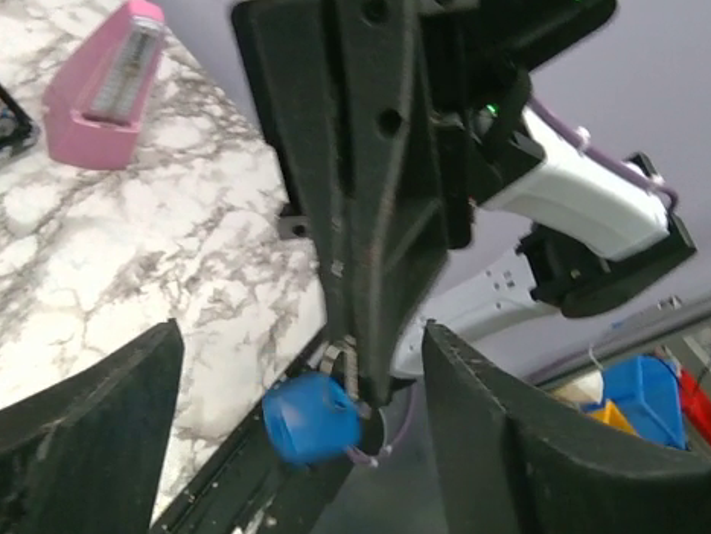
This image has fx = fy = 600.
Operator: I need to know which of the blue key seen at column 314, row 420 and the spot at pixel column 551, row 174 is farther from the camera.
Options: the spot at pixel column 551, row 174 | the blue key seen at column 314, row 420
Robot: the spot at pixel column 551, row 174
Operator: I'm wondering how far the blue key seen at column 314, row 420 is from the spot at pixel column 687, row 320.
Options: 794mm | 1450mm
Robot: 794mm
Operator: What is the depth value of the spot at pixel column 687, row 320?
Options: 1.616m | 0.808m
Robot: 0.808m
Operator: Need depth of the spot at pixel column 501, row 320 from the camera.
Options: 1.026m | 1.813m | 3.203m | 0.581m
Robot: 0.581m
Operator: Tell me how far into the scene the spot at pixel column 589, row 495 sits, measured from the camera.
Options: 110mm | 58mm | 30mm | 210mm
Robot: 58mm
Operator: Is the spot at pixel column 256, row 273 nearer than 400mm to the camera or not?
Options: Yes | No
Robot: No
